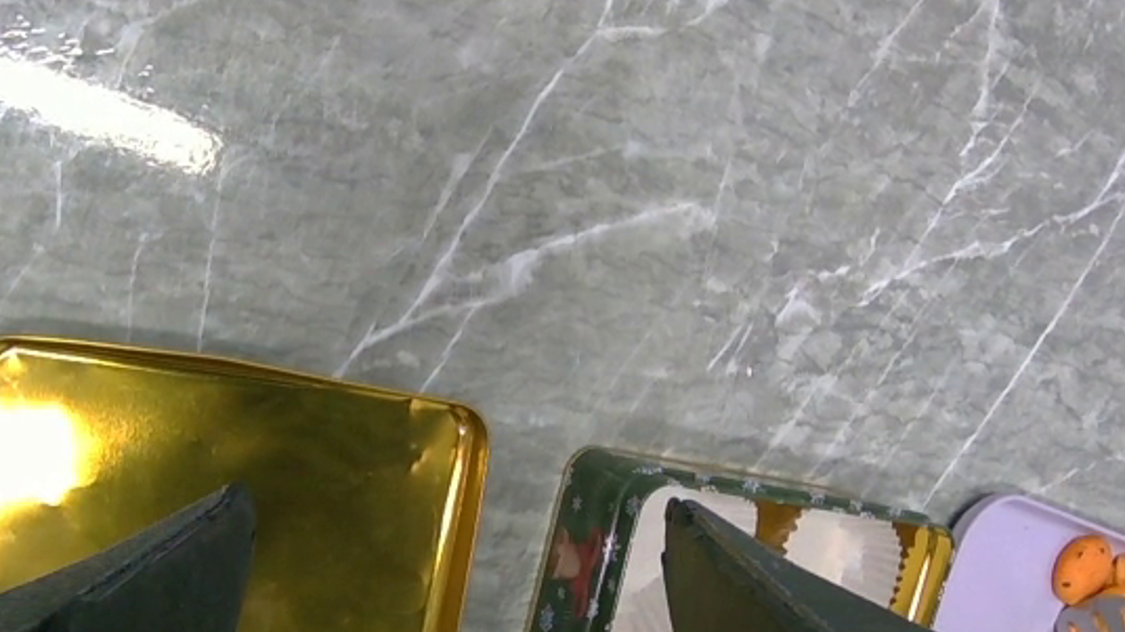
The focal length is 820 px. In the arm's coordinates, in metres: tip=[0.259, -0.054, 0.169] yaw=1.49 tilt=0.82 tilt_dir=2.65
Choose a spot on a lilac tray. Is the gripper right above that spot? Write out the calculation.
Lilac tray: pixel (998, 607)
Spot straight below the gripper: (301, 401)
Error right in the image ~ 0.383 m
Error up in the image ~ -0.133 m
Image right, in the arm's axes = (cos(yaw), sin(yaw)) = (cos(1.49), sin(1.49)) = (0.081, 0.997)
Image up, in the arm's axes = (-sin(yaw), cos(yaw)) = (-0.997, 0.081)
Move = error right * image right + error up * image up = 0.383 * (0.081, 0.997) + (-0.133) * (-0.997, 0.081) = (0.164, 0.371) m
Goal = tip + move = (0.259, -0.054) + (0.164, 0.371) = (0.423, 0.317) m
Distance to move = sqrt(0.164**2 + 0.371**2) = 0.406 m
Lined up (within 0.02 m)? 0.406 >= 0.02, so no
